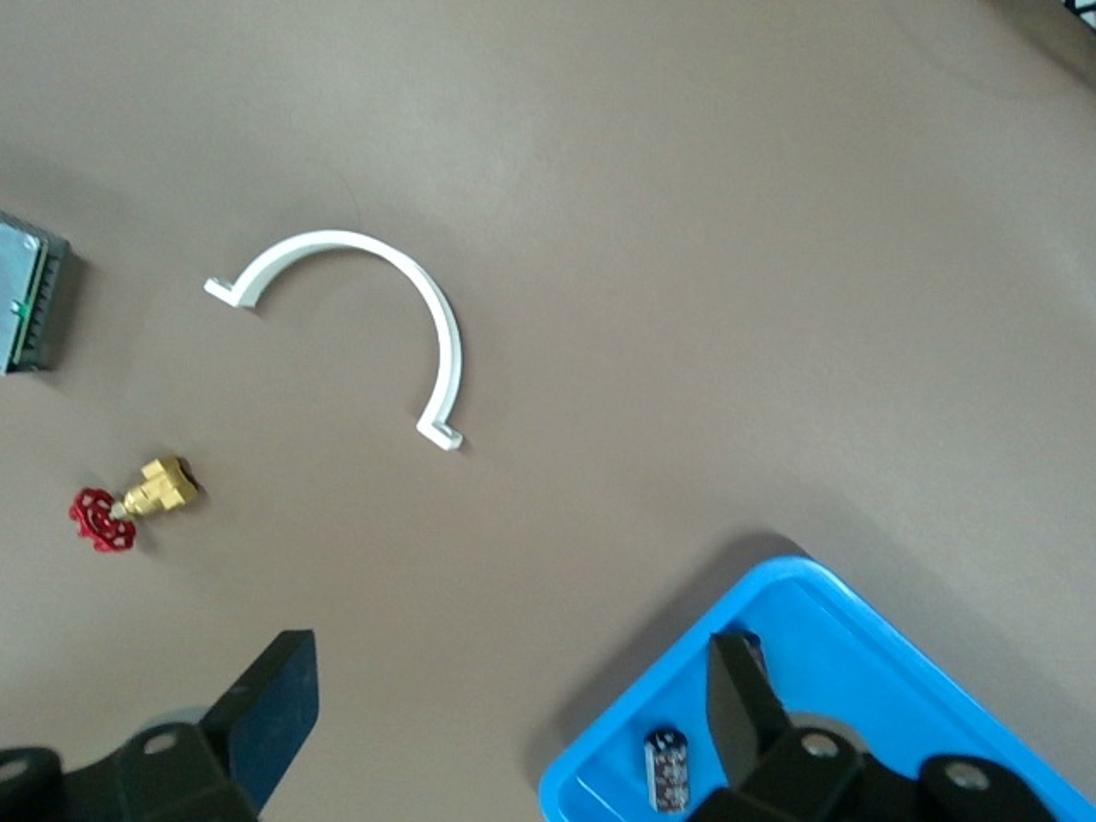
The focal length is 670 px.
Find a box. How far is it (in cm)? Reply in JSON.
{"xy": [31, 300], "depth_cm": 44.8}
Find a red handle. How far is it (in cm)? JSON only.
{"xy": [103, 521], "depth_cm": 46.5}
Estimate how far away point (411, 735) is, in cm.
49.6
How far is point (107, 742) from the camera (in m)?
0.524
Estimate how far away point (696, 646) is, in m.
0.429
